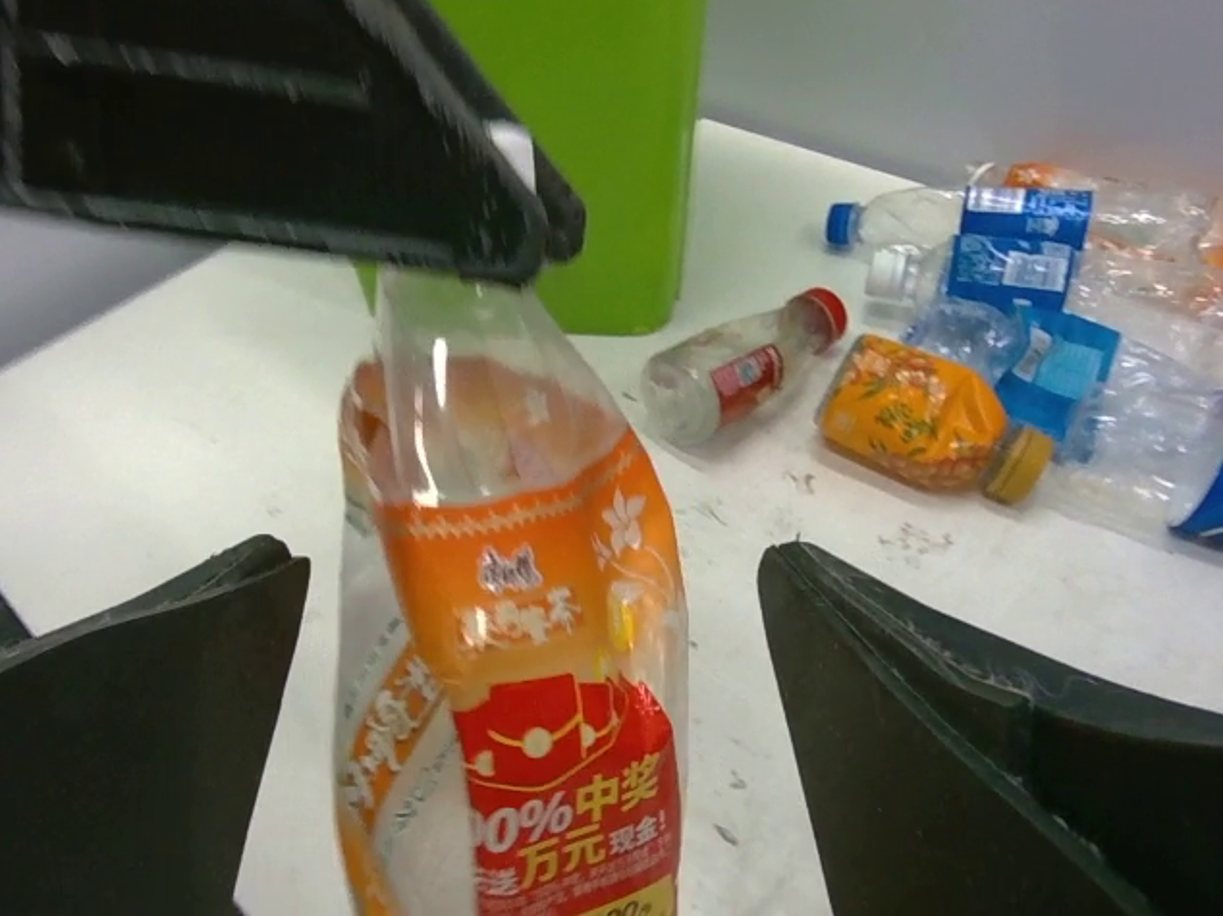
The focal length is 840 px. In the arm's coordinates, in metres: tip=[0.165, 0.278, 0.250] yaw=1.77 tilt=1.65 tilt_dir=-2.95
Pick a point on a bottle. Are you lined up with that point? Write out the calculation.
Bottle: pixel (730, 367)
Spot straight below the gripper: (528, 554)
Error right in the picture ≈ 0.088 m
Error up in the picture ≈ 0.273 m
Picture right, in the arm's axes = (cos(yaw), sin(yaw)) = (cos(1.77), sin(1.77)) = (-0.198, 0.980)
Picture up, in the arm's axes = (-sin(yaw), cos(yaw)) = (-0.980, -0.198)
Move = error right × picture right + error up × picture up = 0.088 × (-0.198, 0.980) + 0.273 × (-0.980, -0.198) = (-0.285, 0.032) m
Goal = tip + move = (0.165, 0.278) + (-0.285, 0.032) = (-0.120, 0.310) m
Distance to move = √((-0.285)² + 0.032²) = 0.287 m
Lined up (within 0.02 m)? 0.287 ≥ 0.02, so no
